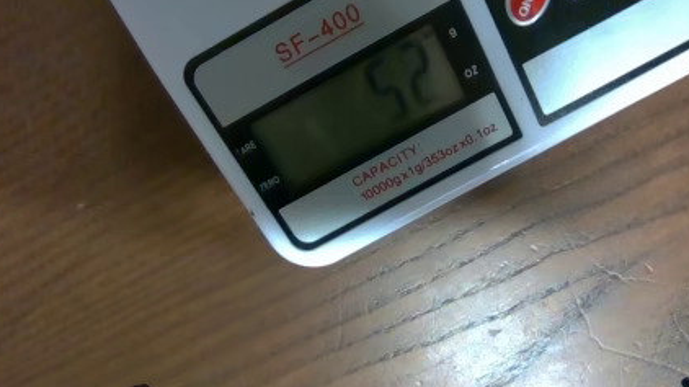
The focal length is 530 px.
i want the scale at pixel (379,67) where the display at pixel (335,124) is. how far left/right, up/down and forward/back in camera terms? [inches] Count right and up and forward as positive.
[-0.5, -0.5, +0.1]
Based on the image, is the display more than 2 inches across? Return a boolean.
false
